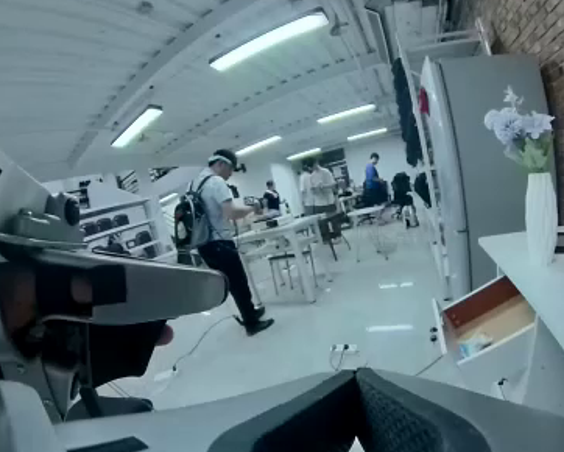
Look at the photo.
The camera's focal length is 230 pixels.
* **depth at the surface at [423, 264]:** 7.3 ft
* **distance from the surface at [352, 247] to the surface at [206, 320]:** 7.9 ft
* **direct distance the surface at [511, 125]–the surface at [435, 370]:** 3.9 ft
* **depth of the surface at [435, 370]:** 2.9 ft
* **depth at the surface at [352, 247]:** 12.2 ft
* **the surface at [206, 320] distance to camera:** 8.7 ft
